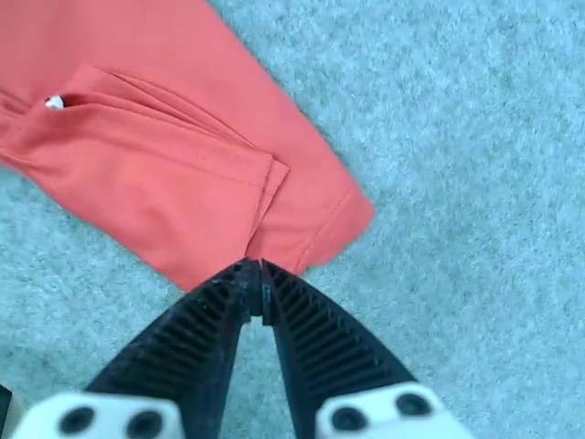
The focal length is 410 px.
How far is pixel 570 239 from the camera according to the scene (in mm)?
304

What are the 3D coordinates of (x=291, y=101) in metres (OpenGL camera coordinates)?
(0.002, 0.060, -0.224)

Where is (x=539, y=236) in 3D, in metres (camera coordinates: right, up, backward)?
(0.180, -0.016, -0.298)

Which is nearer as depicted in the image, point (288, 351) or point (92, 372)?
point (288, 351)

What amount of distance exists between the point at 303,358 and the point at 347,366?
1.0cm

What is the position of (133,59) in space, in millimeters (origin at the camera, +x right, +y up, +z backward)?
(-76, 76, -207)

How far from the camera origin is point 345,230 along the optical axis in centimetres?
25.2

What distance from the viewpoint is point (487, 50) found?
0.252m

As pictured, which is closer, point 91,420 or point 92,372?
point 91,420

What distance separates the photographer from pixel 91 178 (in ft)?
0.697

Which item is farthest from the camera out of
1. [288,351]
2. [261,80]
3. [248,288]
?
[261,80]

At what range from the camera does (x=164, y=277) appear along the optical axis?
244 mm

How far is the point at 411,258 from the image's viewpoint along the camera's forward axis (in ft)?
0.910

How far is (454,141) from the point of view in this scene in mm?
262

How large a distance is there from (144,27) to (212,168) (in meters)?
0.076

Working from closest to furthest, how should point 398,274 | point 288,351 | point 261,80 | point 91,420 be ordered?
point 91,420 < point 288,351 < point 261,80 < point 398,274

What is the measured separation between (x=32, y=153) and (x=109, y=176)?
3.7 centimetres

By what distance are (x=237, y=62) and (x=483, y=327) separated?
0.253m

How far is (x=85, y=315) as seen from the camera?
0.240 m

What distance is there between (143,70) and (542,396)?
0.383 metres

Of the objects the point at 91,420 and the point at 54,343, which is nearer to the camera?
the point at 91,420

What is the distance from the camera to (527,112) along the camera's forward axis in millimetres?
269

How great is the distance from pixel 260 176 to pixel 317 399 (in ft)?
0.520
